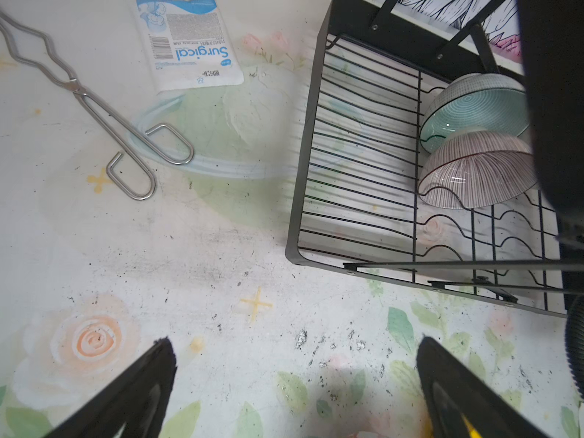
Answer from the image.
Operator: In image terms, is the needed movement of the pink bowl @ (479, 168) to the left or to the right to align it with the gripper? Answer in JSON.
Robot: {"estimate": "left"}
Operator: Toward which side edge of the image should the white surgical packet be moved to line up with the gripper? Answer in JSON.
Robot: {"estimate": "right"}
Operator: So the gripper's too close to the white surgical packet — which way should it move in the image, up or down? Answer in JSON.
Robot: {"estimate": "down"}
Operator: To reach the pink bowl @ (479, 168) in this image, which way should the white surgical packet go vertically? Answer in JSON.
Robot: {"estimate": "down"}
